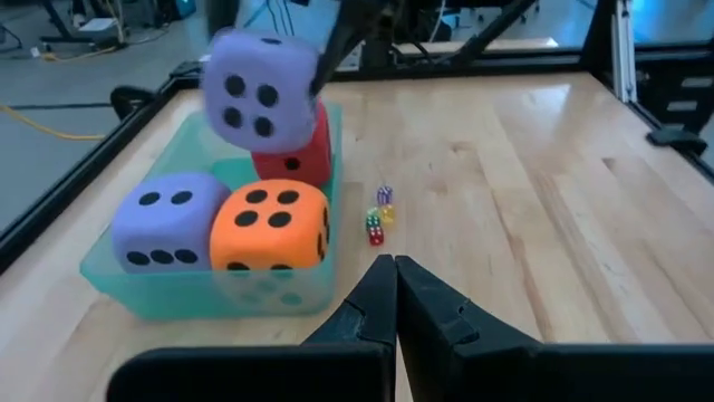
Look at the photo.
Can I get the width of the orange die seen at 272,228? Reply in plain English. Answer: Looks like 8.1 cm.
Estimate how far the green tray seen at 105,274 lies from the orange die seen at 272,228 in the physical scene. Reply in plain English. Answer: Somewhere around 12.4 cm.
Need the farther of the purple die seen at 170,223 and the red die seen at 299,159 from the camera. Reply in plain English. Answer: The red die is deeper.
